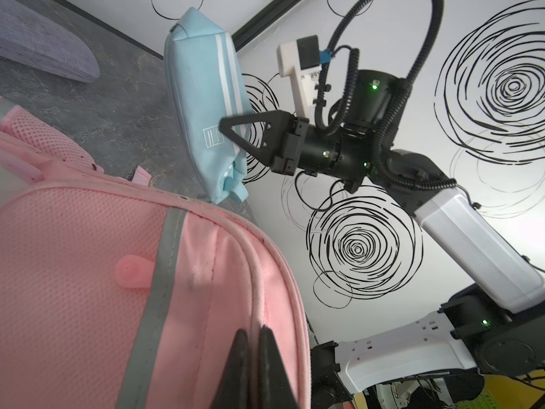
The range from the camera to the spot at pixel 5,237 is 11.5 cm.
Taking depth into account, the spot at pixel 10,67 and the spot at pixel 373,311 are 89.9 cm apart.
The depth of the spot at pixel 447,329 is 35.4 cm.
The distance from the camera to the spot at pixel 373,311 is 72.2 cm.
From the spot at pixel 69,292 to the spot at pixel 5,237 it is 5.0 cm.
